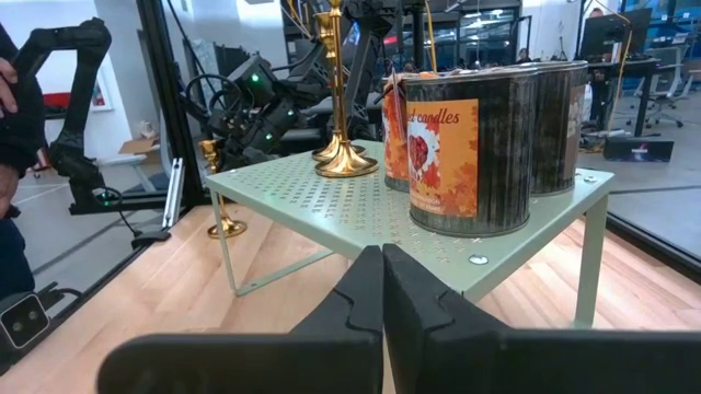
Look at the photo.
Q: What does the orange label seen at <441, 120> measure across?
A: roughly 4 cm
